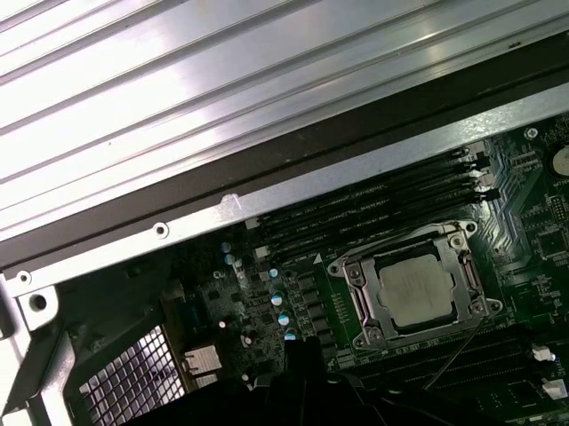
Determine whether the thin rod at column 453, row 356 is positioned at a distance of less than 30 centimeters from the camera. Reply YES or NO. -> YES
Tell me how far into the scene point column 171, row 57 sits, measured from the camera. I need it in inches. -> 10.7 inches, roughly.
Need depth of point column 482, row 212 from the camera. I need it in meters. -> I'd estimate 0.231 meters.
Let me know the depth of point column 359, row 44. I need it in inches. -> I'd estimate 10.0 inches.
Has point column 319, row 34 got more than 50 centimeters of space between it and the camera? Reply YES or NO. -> NO
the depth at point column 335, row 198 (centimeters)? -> It's about 24.2 centimeters away.
